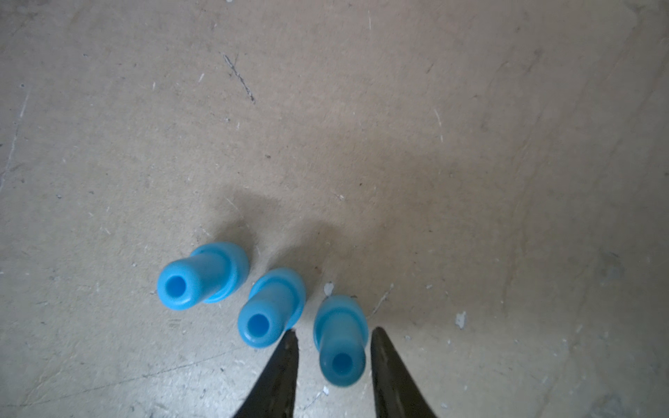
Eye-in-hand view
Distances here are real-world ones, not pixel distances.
* **spatial distance point 232,348 to point 499,115:** 0.19 m
* **range to point 121,278:** 0.12 m
* **point 490,107 camera depth:** 0.13 m
* **point 499,115 camera range:** 0.13 m
* **point 373,23 depth:** 0.14 m
* **point 232,348 distance from viewpoint:** 0.12 m
* **straight-line distance point 70,380 to point 373,23:** 0.24 m
